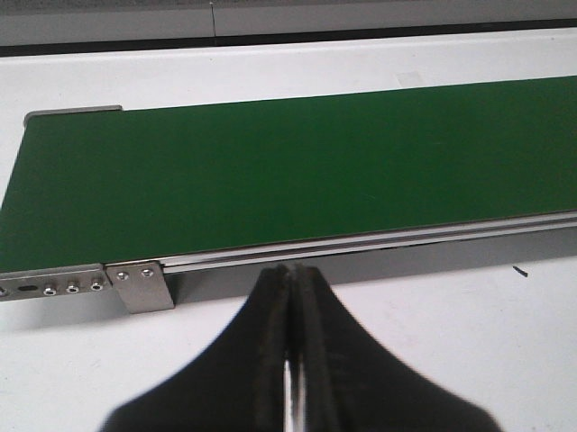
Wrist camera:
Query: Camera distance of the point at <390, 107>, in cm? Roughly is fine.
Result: Looks like 40 centimetres.
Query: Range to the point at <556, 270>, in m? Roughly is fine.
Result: Looks like 0.38 metres.
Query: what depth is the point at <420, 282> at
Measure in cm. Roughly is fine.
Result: 37 centimetres.
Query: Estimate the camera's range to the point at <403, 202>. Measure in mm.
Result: Maybe 330 millimetres.
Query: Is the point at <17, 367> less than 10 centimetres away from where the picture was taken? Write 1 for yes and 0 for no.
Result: 0
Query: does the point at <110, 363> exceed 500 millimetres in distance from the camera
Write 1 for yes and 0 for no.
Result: 0
